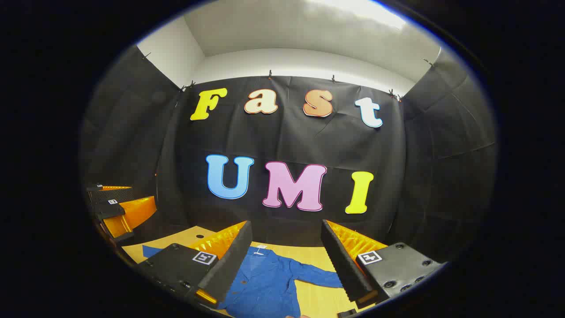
**Compute the depth of the spot at (323, 91) in camera coordinates. Give it in millimetres.**
871mm

**i need the depth for the spot at (338, 154)
Give it in millimetres.**
803mm

**Which is nearer to the camera, would you say: the spot at (332, 163) or the spot at (261, 261)?**
the spot at (261, 261)

**What is the depth value of the spot at (175, 204) in millimetres?**
795mm

**Say the depth of the spot at (347, 134). Give it in millimetres.**
812mm

**How far into the scene is the spot at (299, 58), counting from the camera in millimetres?**
1008mm

